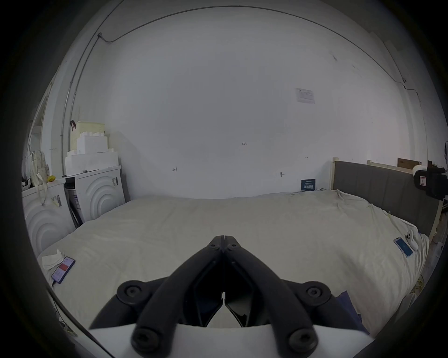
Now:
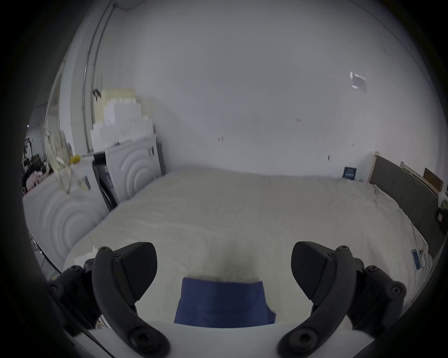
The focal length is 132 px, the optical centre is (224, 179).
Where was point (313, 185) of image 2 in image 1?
[263, 202]
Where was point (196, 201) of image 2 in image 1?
[144, 222]
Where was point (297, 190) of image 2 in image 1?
[244, 208]
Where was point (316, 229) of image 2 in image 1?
[254, 240]
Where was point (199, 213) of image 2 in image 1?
[143, 230]
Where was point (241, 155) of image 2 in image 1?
[194, 182]
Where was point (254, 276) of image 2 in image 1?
hidden
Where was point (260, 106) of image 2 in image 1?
[207, 135]
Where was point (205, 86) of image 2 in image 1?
[161, 121]
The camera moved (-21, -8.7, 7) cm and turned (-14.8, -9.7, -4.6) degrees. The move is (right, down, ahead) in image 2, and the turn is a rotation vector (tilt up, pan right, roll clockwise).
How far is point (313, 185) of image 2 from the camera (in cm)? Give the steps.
Match in image 1: (263, 202)
Lens distortion: too large to triangulate
Depth ≈ 83.9 cm
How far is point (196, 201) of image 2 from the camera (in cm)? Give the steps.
Match in image 1: (144, 222)
Lens distortion: too large to triangulate
Depth ≈ 69.8 cm
